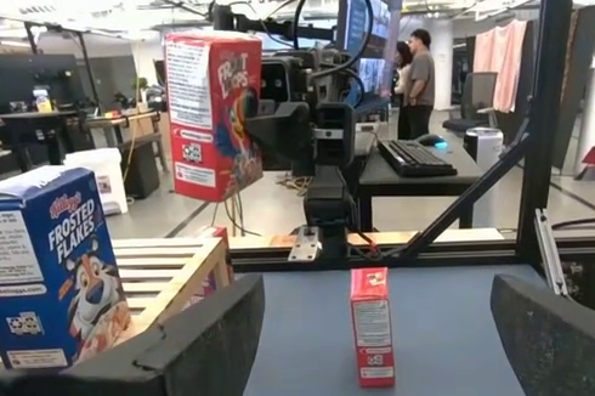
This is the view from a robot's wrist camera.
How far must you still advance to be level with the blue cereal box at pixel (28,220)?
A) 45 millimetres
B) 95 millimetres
B) 95 millimetres
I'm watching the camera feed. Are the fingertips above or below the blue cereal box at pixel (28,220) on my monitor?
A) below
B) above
A) below
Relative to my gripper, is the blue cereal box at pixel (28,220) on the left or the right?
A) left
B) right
A) left
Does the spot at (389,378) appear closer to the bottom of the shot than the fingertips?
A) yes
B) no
A) yes
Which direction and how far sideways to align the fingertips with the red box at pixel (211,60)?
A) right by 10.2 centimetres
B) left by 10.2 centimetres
B) left by 10.2 centimetres
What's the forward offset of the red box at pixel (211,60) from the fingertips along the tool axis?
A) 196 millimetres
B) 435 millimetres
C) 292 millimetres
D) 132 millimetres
A) 196 millimetres
